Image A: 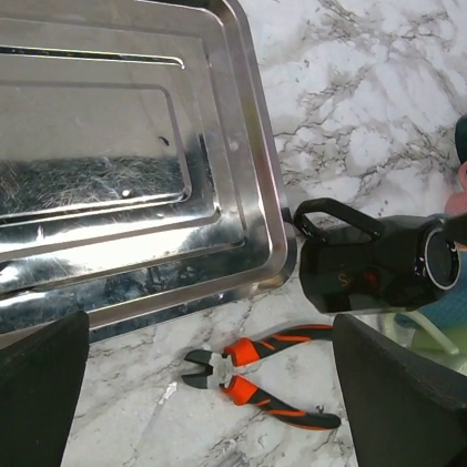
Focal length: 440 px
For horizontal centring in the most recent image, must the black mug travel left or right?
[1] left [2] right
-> 1
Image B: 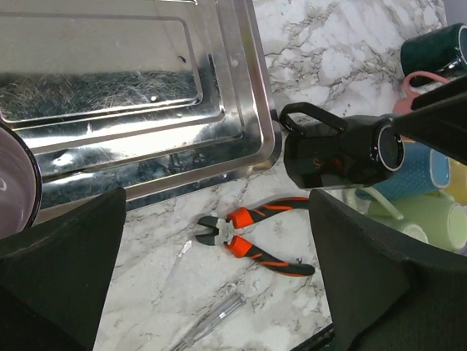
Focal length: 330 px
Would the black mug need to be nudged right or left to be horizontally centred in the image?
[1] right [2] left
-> 2
